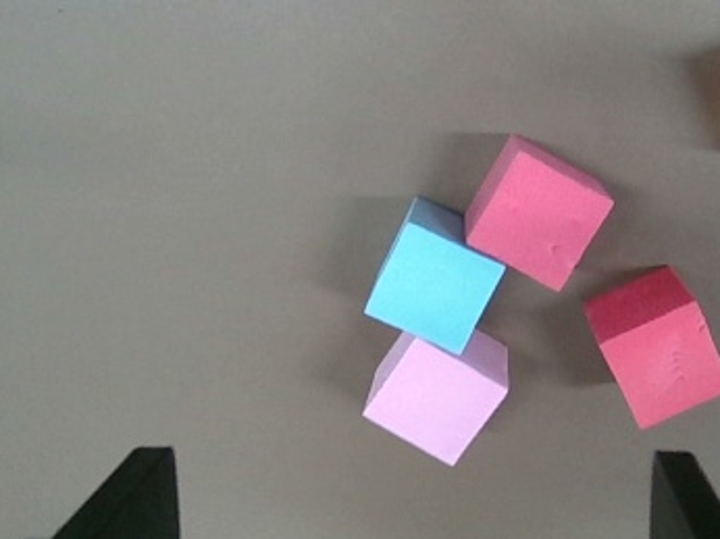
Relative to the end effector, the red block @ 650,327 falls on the right.
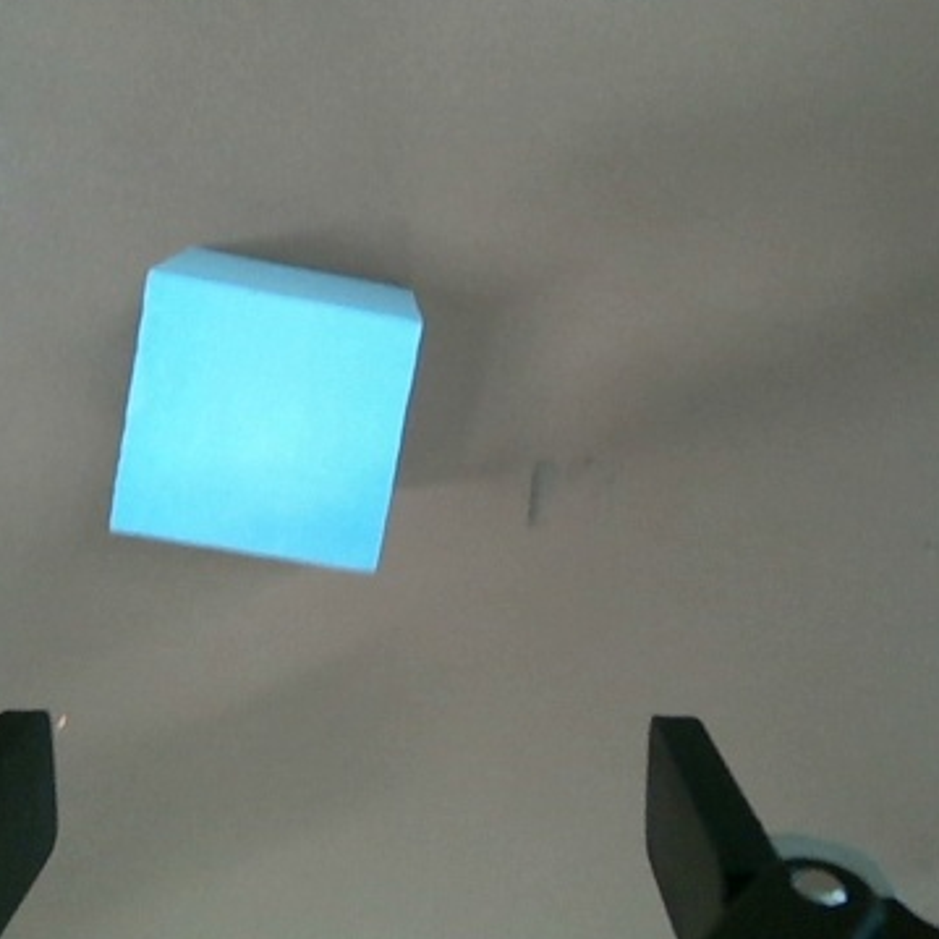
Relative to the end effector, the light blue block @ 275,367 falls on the left.
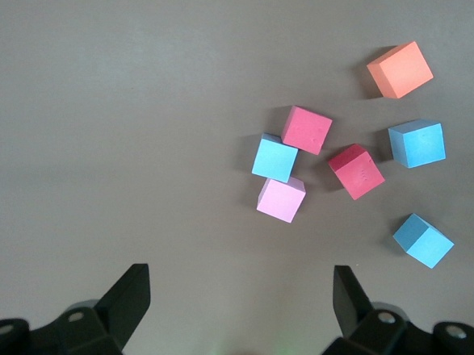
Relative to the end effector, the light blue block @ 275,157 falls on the right.
